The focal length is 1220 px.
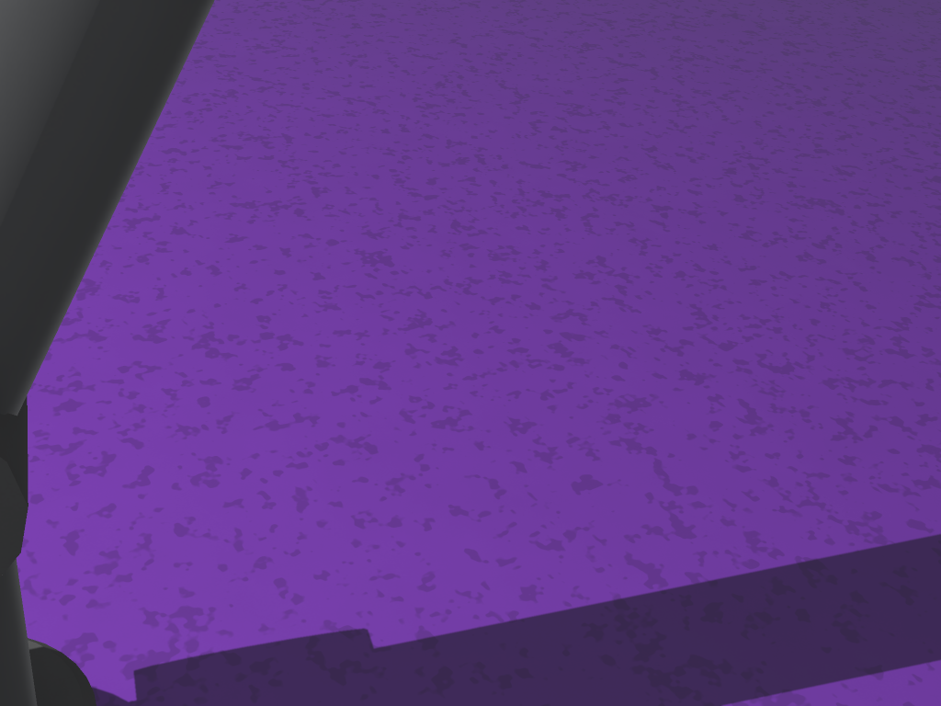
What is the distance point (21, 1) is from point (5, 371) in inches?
3.55

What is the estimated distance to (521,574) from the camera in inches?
19.86

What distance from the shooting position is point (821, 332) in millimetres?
701

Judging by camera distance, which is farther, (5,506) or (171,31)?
(5,506)

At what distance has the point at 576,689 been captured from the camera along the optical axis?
0.453 meters

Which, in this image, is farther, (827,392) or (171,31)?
(827,392)

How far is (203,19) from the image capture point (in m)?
0.274

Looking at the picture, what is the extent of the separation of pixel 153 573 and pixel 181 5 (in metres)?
0.285

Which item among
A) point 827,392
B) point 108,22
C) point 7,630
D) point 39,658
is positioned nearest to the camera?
point 108,22

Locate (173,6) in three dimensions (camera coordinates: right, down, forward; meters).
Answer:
(-0.063, -0.073, 0.259)

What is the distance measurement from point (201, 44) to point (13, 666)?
0.766 metres

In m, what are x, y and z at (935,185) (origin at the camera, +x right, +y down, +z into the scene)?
(0.346, -0.125, 0.906)

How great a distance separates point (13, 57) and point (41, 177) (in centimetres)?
2.7

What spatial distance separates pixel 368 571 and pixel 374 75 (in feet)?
1.948

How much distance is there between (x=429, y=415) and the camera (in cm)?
59.5

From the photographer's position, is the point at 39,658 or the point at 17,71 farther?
the point at 39,658

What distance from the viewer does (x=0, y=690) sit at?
13.72 inches

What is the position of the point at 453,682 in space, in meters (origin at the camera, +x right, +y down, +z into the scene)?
(-0.006, 0.122, 0.451)

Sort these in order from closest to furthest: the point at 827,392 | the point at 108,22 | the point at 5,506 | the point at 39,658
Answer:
the point at 108,22 → the point at 5,506 → the point at 39,658 → the point at 827,392

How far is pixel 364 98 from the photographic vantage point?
37.50 inches

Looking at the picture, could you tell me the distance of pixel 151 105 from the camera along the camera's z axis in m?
0.273

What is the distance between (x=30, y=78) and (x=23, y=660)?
0.609 feet

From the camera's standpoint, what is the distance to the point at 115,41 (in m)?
0.256
